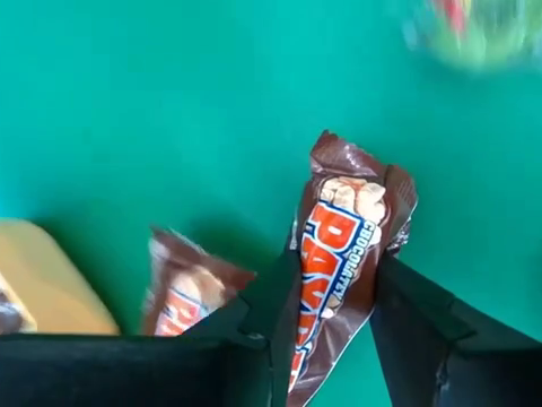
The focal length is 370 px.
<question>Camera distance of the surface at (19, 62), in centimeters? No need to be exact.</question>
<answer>17 cm</answer>
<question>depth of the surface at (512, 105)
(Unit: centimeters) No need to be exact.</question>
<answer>10 cm</answer>
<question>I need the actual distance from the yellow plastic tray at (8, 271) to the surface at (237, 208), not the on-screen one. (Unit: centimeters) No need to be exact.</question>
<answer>9 cm</answer>
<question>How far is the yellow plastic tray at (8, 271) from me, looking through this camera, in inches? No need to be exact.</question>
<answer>5 in</answer>
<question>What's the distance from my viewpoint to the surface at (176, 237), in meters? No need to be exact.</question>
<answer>0.13 m</answer>
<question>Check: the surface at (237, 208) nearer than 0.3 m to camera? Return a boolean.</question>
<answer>true</answer>
